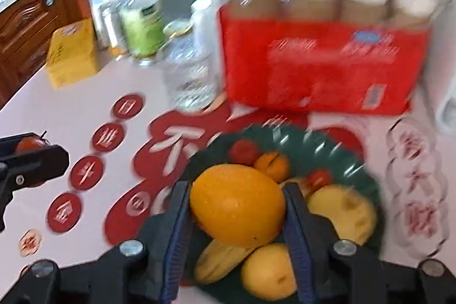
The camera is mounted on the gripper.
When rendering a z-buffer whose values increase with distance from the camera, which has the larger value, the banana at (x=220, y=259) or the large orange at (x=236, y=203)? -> the banana
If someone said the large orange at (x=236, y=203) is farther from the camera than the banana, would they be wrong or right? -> wrong
